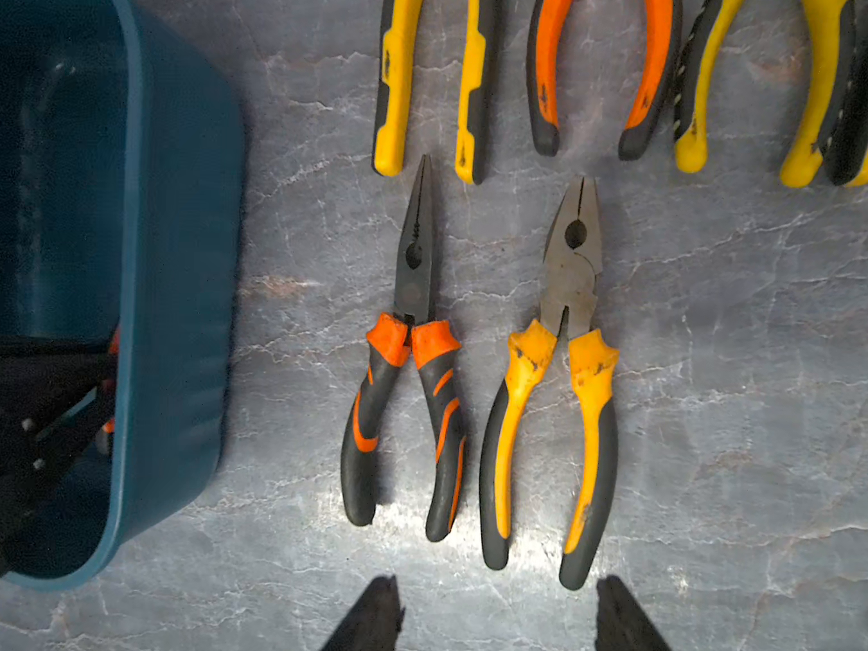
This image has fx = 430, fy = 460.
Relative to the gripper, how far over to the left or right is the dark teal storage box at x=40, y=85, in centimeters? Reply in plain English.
Seen from the wrist camera, the dark teal storage box at x=40, y=85 is offset from the fingertips by 25.3 centimeters to the left.

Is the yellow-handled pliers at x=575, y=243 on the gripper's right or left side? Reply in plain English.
To bring the tool in line with the yellow-handled pliers at x=575, y=243, nudge it right.

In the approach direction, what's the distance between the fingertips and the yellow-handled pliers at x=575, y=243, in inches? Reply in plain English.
In the pointing direction, the distance still to close between the jaws and the yellow-handled pliers at x=575, y=243 is 4.7 inches.

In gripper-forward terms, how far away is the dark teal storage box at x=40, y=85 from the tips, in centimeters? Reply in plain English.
The approach-axis offset between the TCP and the dark teal storage box at x=40, y=85 is 21.3 centimeters.

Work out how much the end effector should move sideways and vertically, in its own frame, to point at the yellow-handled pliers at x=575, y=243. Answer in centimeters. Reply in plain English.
In the gripper's frame, pointing the fingers straight at the yellow-handled pliers at x=575, y=243 calls for a shift of 3.4 centimeters to the right and 4.8 centimeters up.

